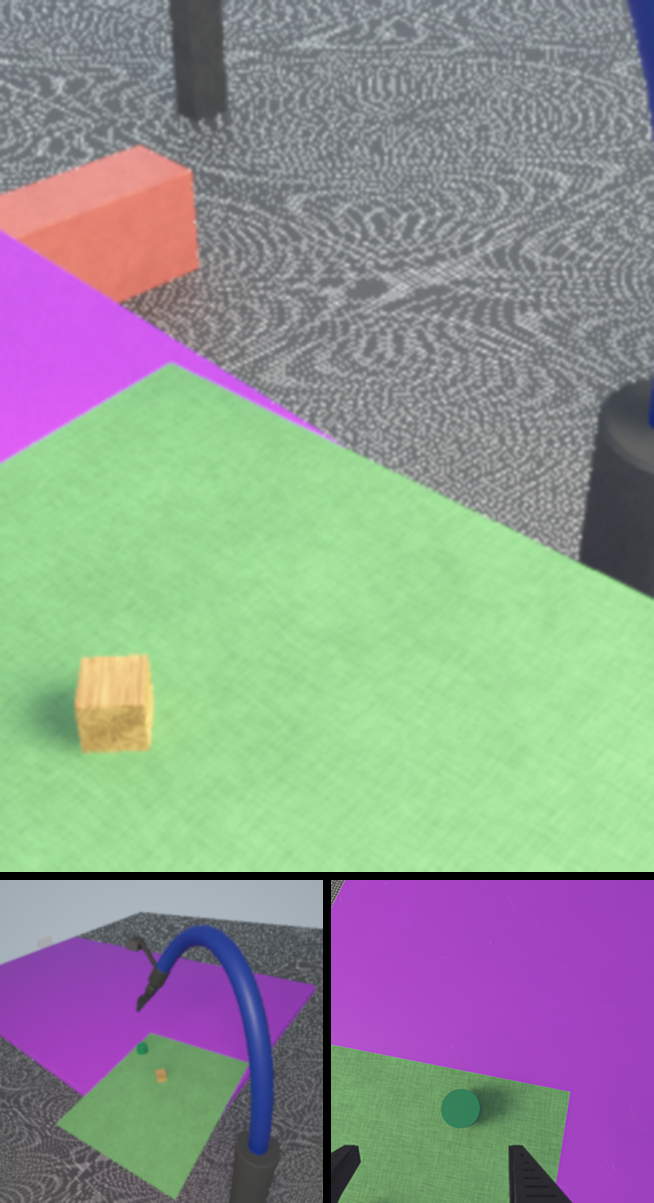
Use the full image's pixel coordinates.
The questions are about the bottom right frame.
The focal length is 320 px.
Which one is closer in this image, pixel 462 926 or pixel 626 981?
pixel 626 981

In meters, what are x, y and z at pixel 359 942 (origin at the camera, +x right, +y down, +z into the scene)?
(-0.148, -0.111, 0.368)

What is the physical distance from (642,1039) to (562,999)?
0.296 feet

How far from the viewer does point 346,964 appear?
363 mm

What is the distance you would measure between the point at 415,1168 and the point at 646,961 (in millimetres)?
315

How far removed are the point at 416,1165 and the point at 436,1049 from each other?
11.3 centimetres

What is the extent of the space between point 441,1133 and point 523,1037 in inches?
4.92

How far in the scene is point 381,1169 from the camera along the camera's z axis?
1.023 feet

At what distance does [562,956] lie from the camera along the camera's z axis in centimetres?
34.8

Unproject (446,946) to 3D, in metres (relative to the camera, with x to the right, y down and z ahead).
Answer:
(-0.051, -0.105, 0.360)

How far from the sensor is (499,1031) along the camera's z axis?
334mm

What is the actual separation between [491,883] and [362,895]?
5.89 inches

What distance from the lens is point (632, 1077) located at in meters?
0.314

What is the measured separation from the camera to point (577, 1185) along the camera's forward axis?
0.296m

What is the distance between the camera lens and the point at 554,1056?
12.77 inches

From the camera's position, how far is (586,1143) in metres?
0.304

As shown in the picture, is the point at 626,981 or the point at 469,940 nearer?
the point at 626,981

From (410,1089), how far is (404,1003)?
9.2 centimetres

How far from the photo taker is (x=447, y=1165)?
0.308 metres

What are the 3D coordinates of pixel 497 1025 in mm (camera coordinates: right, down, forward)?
(5, -16, 336)
